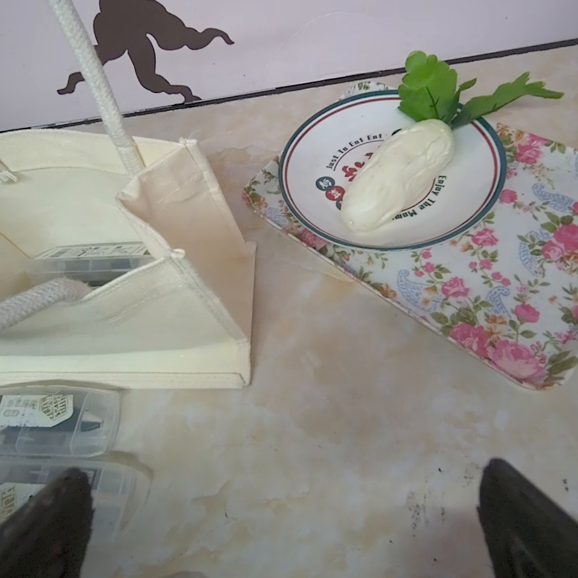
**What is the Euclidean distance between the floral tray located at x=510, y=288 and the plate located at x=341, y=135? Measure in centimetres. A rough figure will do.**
Roughly 21 centimetres.

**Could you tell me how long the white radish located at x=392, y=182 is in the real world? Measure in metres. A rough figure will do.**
Roughly 0.12 metres.

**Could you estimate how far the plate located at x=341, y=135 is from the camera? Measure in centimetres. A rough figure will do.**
Roughly 42 centimetres.

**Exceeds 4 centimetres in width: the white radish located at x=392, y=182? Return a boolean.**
True

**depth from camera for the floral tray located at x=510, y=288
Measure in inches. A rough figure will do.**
Roughly 12 inches.

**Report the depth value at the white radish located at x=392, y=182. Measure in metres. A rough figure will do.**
Roughly 0.32 metres.

